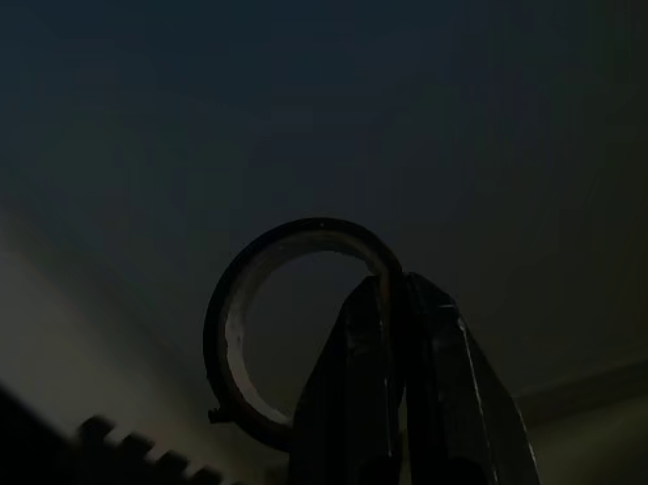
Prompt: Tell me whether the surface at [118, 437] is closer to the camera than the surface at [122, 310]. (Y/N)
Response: Y

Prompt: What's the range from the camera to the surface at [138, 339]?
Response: Roughly 0.755 m from the viewpoint.

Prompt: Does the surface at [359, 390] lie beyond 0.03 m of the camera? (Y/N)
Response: Y

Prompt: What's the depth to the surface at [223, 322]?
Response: Its depth is about 0.104 m.

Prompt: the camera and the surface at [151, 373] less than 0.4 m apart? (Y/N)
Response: N

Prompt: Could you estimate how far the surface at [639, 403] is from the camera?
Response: Roughly 0.834 m.

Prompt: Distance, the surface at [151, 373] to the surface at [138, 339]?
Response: It's about 0.050 m.

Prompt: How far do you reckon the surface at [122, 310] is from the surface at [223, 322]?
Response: Roughly 0.695 m in a straight line.

